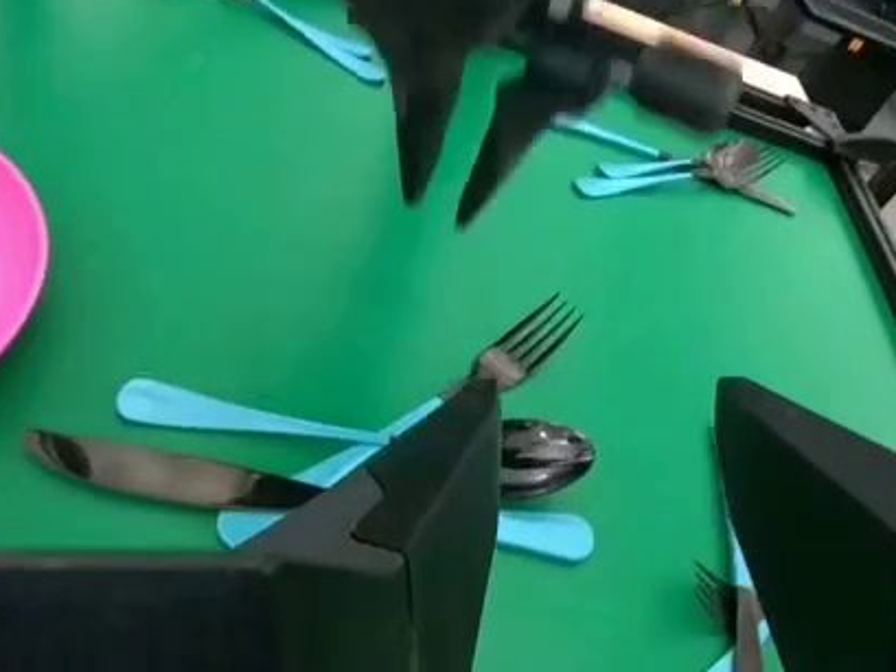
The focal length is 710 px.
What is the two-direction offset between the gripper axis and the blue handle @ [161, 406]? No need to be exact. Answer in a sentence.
The sideways and vertical offset from the gripper's axis to the blue handle @ [161, 406] is 16 centimetres to the left and 9 centimetres down.

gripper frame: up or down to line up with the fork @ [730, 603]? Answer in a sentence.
In the gripper frame, pointing straight at the fork @ [730, 603] requires the gripper to move down.

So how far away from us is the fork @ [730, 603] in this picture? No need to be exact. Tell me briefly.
Depth: 33 centimetres.

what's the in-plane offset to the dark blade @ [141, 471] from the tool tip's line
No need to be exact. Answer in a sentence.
You'd go 16 centimetres to the left and 11 centimetres down.

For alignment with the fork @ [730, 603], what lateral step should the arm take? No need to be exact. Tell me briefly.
Something like 8 centimetres to the right.

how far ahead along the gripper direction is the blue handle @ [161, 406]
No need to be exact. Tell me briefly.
Looks like 16 centimetres.

